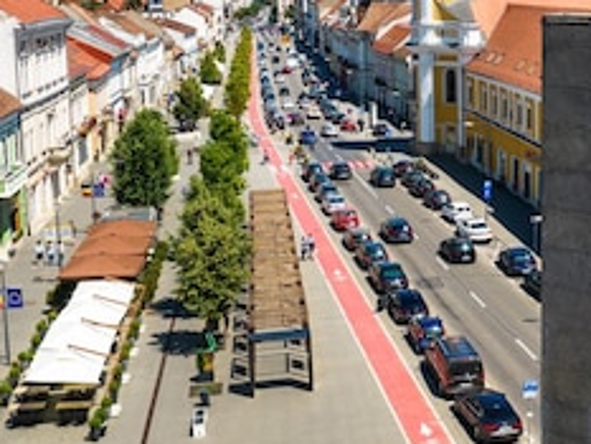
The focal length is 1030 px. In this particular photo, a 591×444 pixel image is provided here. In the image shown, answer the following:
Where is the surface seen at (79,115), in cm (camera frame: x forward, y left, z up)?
(7657, 1496, 772)

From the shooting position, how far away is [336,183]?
7418 cm

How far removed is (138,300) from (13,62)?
63.8 ft

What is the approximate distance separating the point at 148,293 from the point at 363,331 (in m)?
10.6

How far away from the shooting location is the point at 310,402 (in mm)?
35623

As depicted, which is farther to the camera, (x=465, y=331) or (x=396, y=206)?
(x=396, y=206)

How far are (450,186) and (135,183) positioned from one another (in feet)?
79.7

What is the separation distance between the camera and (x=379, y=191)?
7222 centimetres

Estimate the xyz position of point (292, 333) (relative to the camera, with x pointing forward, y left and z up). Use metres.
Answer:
(35.76, -0.02, -3.71)

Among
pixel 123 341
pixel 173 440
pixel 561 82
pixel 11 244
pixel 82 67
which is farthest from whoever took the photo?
pixel 82 67

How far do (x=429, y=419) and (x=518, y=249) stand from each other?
18774mm

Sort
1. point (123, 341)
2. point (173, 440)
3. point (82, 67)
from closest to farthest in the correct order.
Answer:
point (173, 440) → point (123, 341) → point (82, 67)

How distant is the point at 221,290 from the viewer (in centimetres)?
3951

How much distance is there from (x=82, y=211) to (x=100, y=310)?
29745 millimetres

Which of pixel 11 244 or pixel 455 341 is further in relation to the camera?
pixel 11 244

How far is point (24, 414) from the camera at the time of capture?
117 ft

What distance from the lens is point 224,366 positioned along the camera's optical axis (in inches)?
1565

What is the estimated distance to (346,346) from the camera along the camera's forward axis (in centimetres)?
4082

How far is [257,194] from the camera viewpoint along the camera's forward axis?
56880 millimetres

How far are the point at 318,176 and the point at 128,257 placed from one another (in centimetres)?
2987

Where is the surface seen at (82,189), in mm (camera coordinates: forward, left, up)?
(75223, 14382, 2467)

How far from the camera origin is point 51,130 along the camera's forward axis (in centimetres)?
6780

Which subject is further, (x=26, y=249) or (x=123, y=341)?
(x=26, y=249)
